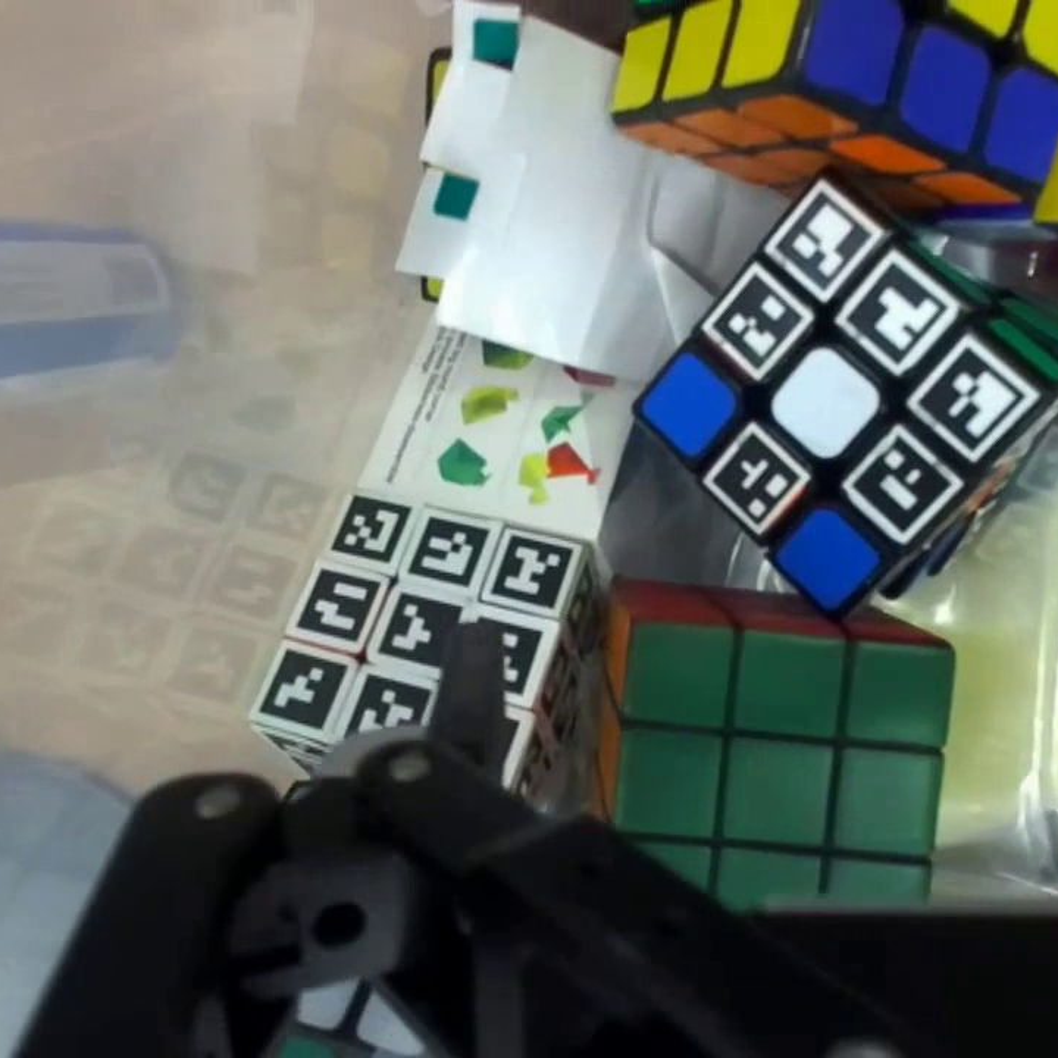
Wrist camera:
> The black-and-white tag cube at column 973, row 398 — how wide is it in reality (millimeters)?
In reality, the black-and-white tag cube at column 973, row 398 is 16 millimeters wide.
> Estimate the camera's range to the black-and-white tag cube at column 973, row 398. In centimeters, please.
The black-and-white tag cube at column 973, row 398 has a depth from the camera of 16.9 centimeters.
